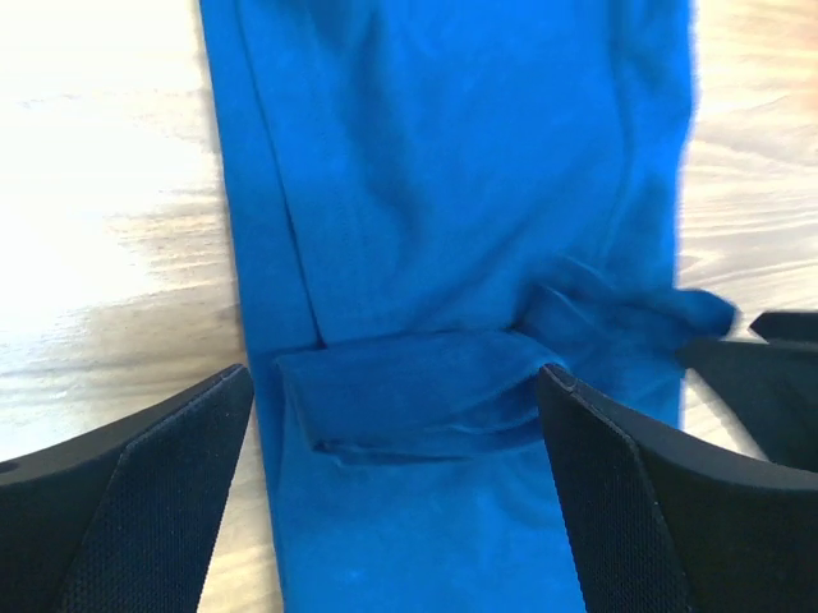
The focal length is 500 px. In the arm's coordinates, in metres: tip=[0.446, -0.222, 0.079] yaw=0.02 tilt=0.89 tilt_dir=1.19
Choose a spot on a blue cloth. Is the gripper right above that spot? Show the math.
Blue cloth: pixel (450, 171)
Spot straight below the gripper: (351, 357)
Gap right in the picture: about 0.043 m
Gap up in the picture: about 0.071 m
Picture right, in the arm's axes = (cos(yaw), sin(yaw)) = (cos(0.02), sin(0.02)) = (1.000, 0.020)
Picture up, in the arm's axes = (-sin(yaw), cos(yaw)) = (-0.020, 1.000)
Move = gap right * picture right + gap up * picture up = 0.043 * (1.000, 0.020) + 0.071 * (-0.020, 1.000) = (0.042, 0.072) m
Target = tip + move = (0.446, -0.222) + (0.042, 0.072) = (0.488, -0.150) m
Distance to move = sqrt(0.042^2 + 0.072^2) = 0.083 m
Lined up (within 0.02 m)? 0.083 >= 0.02, so no
